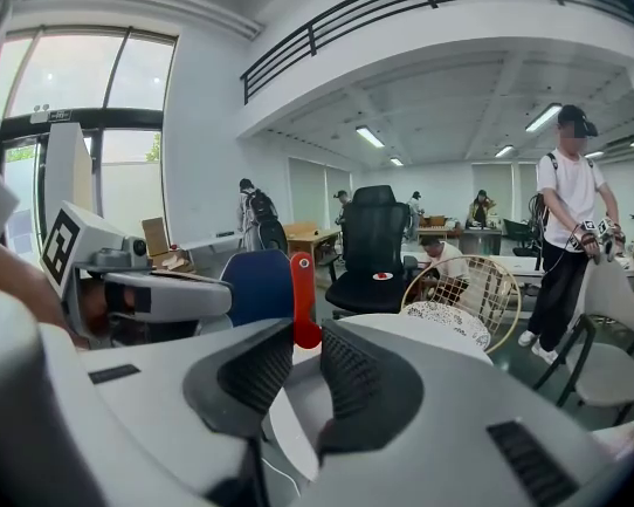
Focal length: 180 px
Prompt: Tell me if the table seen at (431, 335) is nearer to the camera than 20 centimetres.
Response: Nope

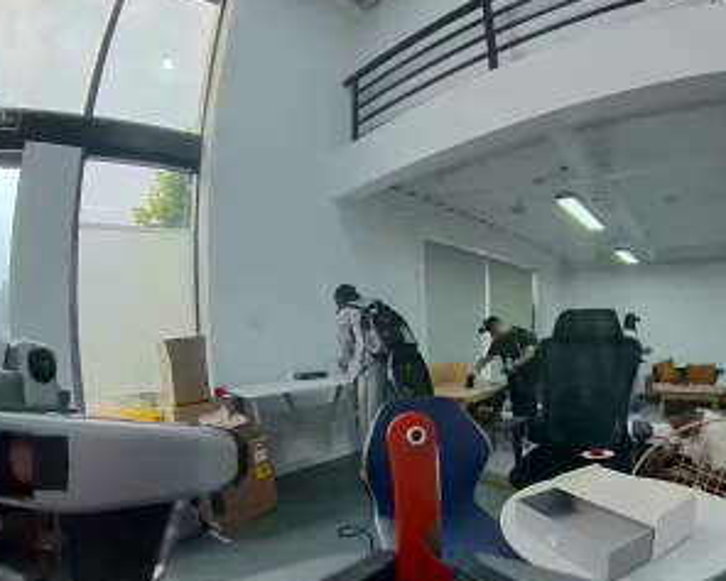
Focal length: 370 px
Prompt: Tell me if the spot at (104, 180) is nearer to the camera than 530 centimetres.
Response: Yep

